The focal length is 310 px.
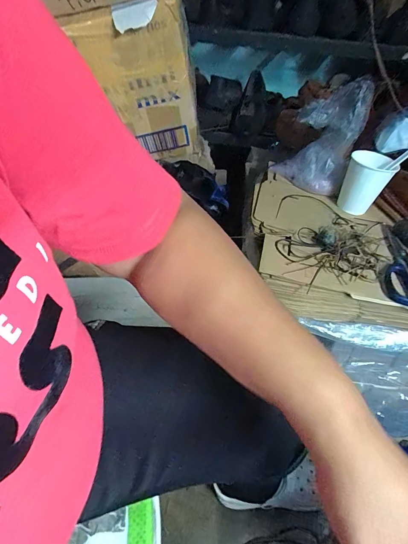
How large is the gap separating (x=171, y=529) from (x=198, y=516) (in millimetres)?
52

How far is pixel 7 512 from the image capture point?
155mm

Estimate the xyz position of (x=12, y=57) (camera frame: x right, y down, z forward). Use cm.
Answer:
(-8.7, -9.7, 14.1)

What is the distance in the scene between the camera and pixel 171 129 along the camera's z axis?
0.485m

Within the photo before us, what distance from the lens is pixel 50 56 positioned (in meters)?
0.159

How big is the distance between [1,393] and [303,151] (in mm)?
594

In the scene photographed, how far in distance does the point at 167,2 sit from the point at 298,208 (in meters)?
0.340

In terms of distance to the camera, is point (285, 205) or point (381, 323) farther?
point (285, 205)

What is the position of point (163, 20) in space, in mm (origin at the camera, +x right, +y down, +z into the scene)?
(-47, -295, 365)

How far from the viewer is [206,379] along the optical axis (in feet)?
1.158

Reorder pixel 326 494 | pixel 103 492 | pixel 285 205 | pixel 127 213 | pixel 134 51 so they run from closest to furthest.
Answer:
pixel 326 494, pixel 127 213, pixel 103 492, pixel 134 51, pixel 285 205

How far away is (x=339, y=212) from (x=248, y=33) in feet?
1.636

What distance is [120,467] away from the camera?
0.320 metres

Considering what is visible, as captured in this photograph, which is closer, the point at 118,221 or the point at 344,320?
the point at 118,221

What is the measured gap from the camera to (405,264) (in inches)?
17.22

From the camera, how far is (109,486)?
31.7cm

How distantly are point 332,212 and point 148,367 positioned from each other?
0.386m

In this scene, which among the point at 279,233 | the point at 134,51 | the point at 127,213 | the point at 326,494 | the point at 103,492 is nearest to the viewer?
the point at 326,494

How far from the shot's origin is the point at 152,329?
0.380 meters

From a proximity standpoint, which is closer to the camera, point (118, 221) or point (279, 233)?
point (118, 221)

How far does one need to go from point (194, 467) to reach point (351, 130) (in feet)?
1.759

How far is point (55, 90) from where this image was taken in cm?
16.1

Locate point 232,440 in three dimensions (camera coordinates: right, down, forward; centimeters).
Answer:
(3.1, 17.8, 33.0)
